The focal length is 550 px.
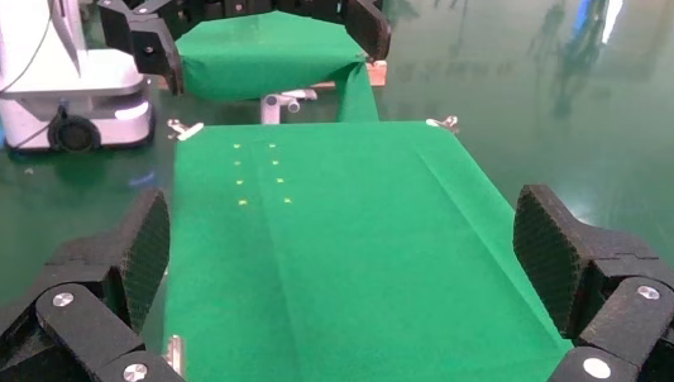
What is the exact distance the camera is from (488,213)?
0.886m

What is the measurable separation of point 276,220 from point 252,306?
0.180m

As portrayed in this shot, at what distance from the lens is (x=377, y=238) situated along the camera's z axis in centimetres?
82.6

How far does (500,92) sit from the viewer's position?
7.785ft

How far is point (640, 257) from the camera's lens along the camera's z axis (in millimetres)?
118

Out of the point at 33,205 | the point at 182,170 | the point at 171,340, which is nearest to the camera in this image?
the point at 171,340

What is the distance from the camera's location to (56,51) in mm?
1651

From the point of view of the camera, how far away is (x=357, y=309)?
0.712m

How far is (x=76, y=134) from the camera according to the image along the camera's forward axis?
5.732 feet

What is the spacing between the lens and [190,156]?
97.8 centimetres

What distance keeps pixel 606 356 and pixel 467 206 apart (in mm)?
827

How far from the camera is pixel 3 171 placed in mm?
1650

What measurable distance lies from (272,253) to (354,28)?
0.537m

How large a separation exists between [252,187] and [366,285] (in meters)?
0.279

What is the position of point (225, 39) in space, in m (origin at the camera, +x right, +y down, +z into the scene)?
(-0.296, -0.400, 1.433)

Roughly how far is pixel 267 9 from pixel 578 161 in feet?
6.085

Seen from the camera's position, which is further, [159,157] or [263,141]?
[159,157]

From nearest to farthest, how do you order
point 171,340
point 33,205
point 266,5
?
point 266,5
point 171,340
point 33,205

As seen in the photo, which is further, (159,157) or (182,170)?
(159,157)

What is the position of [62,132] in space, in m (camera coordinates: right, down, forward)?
(-0.892, -0.190, 1.733)

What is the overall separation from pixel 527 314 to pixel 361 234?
0.253m

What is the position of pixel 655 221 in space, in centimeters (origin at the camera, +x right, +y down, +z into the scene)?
(95.0, 9.2, 169.7)

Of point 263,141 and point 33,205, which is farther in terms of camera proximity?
point 33,205
